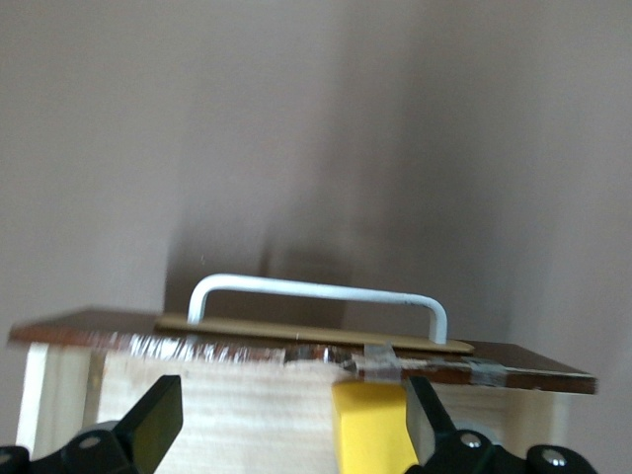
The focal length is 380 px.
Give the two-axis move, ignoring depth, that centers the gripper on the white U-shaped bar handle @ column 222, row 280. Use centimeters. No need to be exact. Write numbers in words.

Five centimetres to the left; three centimetres up

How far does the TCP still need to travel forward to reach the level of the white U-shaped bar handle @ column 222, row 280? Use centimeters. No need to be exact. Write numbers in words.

Nine centimetres

